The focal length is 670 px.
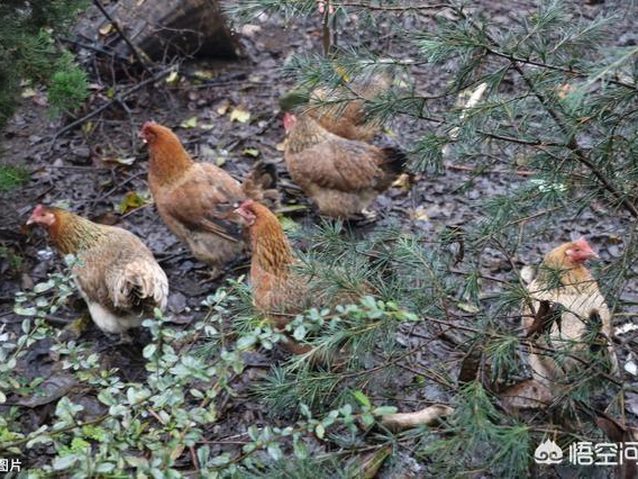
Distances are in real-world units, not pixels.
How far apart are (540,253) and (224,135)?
2906mm

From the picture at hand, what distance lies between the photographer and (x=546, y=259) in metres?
3.86

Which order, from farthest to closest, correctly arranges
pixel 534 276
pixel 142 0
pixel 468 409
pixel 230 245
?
pixel 142 0, pixel 230 245, pixel 534 276, pixel 468 409

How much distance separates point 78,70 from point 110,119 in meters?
2.50

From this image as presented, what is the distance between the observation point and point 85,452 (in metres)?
1.96

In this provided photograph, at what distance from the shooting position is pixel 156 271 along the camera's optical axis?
404 cm

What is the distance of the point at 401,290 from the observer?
2.63 m

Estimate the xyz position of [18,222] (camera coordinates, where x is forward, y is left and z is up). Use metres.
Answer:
(4.94, 2.21, 0.13)

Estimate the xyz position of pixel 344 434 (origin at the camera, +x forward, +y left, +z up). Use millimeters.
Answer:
(3373, -127, -981)

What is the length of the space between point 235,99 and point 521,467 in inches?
196

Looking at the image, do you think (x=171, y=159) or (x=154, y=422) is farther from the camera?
(x=171, y=159)

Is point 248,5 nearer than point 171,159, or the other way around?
point 248,5

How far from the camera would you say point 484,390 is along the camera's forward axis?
237 cm

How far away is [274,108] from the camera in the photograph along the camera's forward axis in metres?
6.29

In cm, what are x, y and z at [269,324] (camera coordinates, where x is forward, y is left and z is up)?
(255, 19, -32)

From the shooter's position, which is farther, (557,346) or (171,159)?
(171,159)

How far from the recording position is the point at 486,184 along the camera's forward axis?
5474 millimetres

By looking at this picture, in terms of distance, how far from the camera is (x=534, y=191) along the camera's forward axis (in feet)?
8.88

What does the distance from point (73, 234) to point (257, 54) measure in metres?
3.43

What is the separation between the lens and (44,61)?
11.0 ft

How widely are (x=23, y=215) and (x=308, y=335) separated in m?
2.93

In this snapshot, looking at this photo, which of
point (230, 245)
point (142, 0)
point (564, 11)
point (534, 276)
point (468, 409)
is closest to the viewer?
point (468, 409)

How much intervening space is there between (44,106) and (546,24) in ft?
16.5
